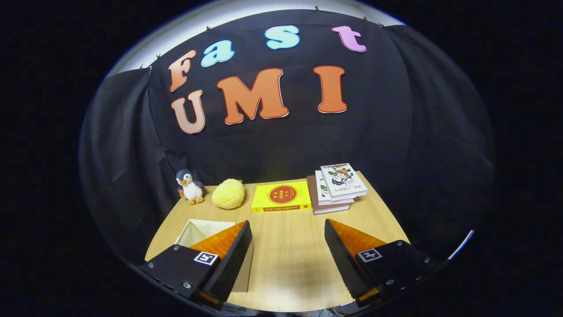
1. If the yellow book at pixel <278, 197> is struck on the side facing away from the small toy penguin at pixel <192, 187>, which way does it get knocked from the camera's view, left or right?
left
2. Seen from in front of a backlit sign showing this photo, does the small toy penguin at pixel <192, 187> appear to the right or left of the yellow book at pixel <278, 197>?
left
